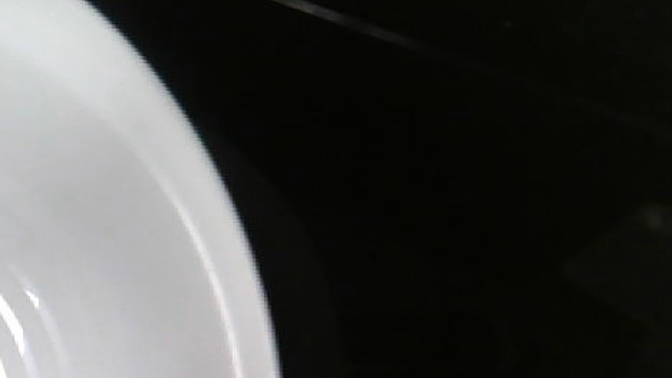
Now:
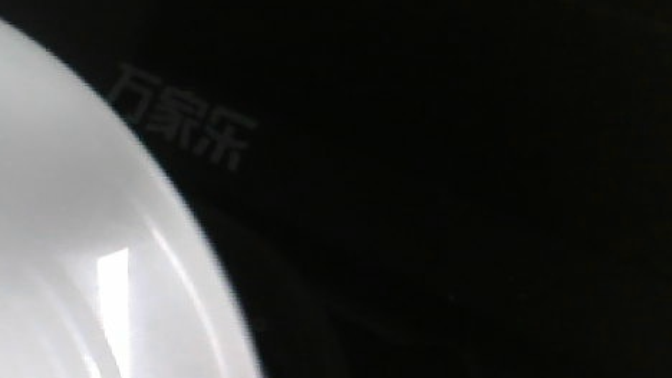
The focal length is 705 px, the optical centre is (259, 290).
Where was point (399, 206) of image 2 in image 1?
out of view
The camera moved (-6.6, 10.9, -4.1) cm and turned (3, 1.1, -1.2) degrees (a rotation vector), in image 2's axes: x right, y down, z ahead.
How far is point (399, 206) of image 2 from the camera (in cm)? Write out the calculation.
In image 1: out of view, so can't triangulate
Estimated depth ≈ 18.2 cm
